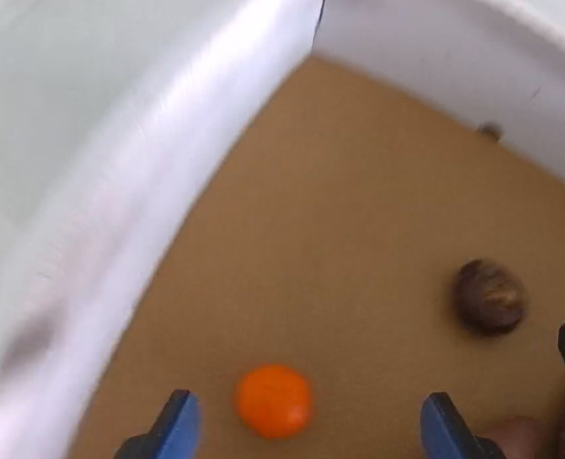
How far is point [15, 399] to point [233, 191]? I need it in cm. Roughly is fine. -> 15 centimeters
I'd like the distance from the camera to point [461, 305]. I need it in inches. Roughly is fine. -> 8 inches
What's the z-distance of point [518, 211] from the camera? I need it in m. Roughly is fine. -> 0.24 meters
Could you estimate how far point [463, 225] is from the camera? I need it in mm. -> 229 millimeters
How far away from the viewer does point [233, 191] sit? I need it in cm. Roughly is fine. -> 23 centimeters
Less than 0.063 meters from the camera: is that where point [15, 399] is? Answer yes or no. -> no
